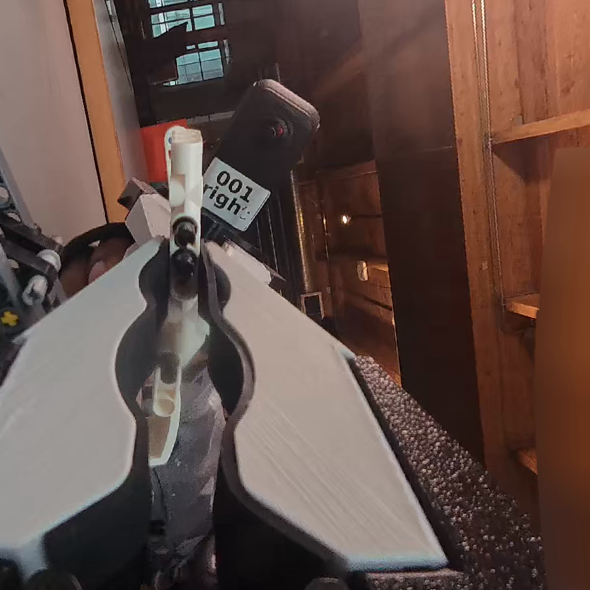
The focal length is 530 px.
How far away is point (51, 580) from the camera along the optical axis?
54 mm

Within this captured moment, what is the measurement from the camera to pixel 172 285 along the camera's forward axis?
130 millimetres

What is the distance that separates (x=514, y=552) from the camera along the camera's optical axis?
7.1cm

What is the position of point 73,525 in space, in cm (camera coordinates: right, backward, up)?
(-2.8, -6.2, -2.9)

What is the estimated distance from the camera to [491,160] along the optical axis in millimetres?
4300

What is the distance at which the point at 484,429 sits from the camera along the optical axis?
4424mm

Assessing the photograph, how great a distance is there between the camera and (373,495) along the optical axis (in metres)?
0.074

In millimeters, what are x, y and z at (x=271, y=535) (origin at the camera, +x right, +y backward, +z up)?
(-4, -69, -31)

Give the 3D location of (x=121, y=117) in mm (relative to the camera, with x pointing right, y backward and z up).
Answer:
(-286, -810, 285)

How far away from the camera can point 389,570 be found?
66 millimetres

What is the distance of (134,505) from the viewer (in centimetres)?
6.8

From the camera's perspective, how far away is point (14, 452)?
0.069 m
